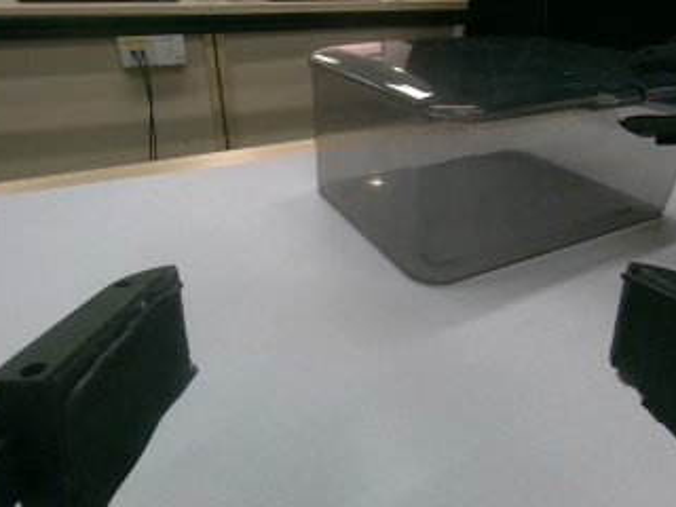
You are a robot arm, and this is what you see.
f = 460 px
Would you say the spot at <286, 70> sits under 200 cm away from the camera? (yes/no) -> Yes.
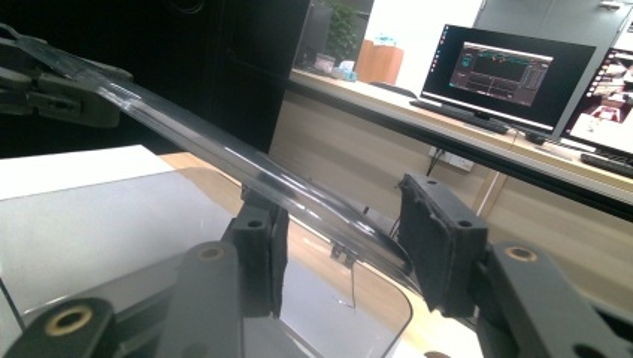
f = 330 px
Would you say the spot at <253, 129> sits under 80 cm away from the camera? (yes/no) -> No.
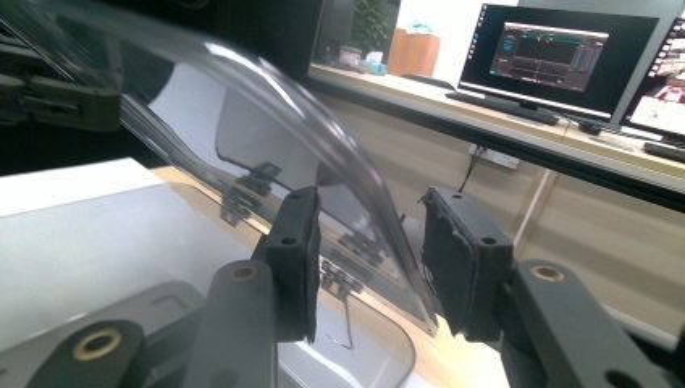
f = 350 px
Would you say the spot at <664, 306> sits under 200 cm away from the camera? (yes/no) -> Yes.
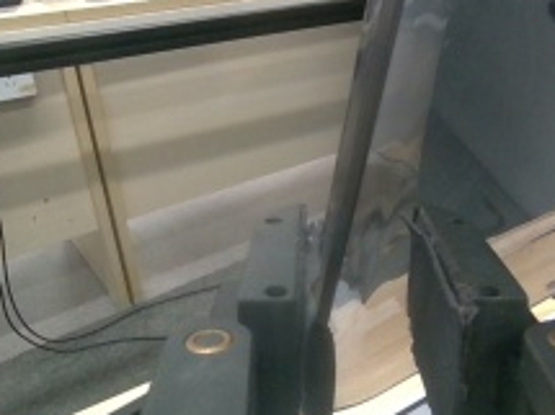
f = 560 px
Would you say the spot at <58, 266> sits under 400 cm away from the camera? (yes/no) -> Yes.
